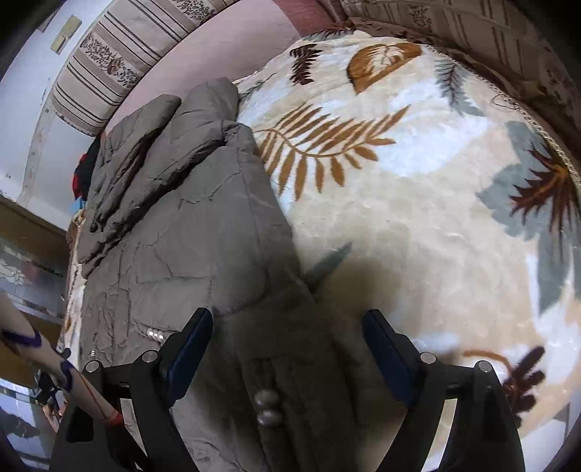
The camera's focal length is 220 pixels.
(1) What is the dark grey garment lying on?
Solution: It is lying on a cream fabric with a leaf print.
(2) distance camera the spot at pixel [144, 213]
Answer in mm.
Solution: 291
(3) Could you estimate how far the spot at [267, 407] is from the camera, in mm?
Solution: 97
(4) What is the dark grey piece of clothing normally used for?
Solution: It is normally worn on the body to cover it and keep it warm.
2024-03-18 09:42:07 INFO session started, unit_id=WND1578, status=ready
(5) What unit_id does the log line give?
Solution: WND1578
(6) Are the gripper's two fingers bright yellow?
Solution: No, they are black.
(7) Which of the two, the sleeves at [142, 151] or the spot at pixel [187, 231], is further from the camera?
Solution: sleeves at [142, 151]
